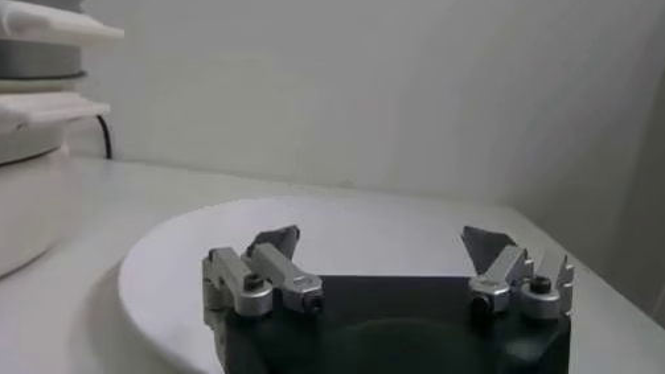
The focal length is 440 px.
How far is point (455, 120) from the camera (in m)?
0.678
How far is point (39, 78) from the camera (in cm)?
30.0
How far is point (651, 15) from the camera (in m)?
0.668
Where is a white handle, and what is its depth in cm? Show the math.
Location: (8, 20)
Endpoints: (44, 43), (50, 9)
Size in pixels = √((50 - 44)² + (43 - 9)²) = 35 px
Actual size ≈ 2.1 cm
Depth = focal length × actual size / size in pixels = 440 × 2.1 / 35 = 26.4 cm
